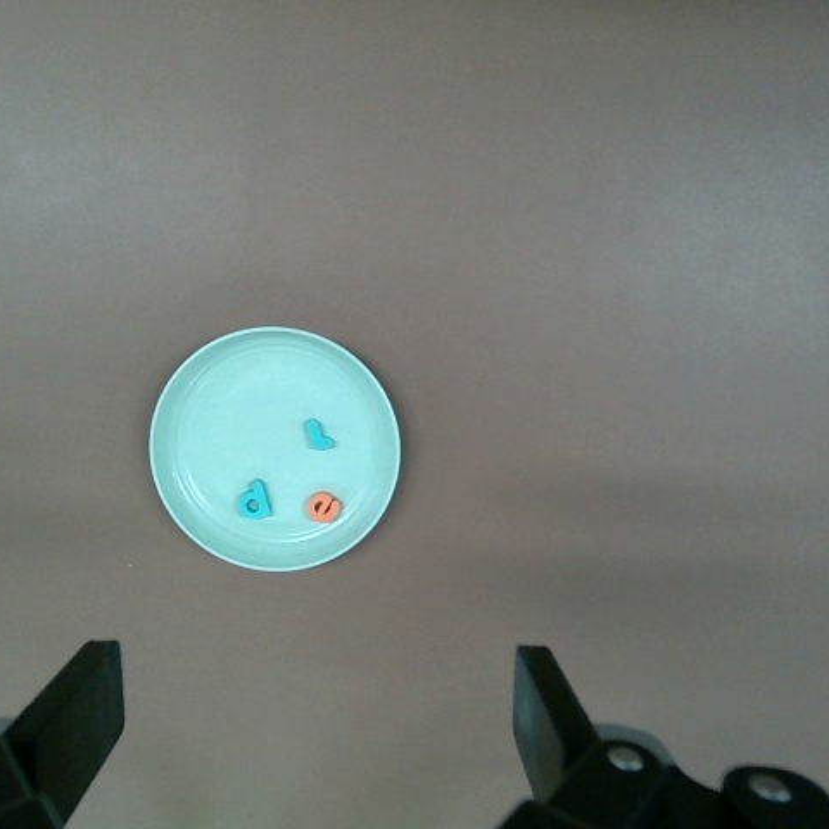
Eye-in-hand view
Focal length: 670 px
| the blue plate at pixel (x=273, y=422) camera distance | 544 millimetres |
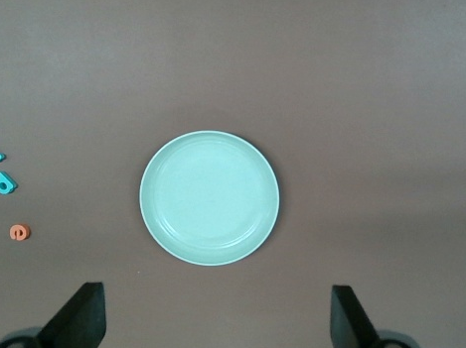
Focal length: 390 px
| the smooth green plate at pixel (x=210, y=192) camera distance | 564 millimetres |
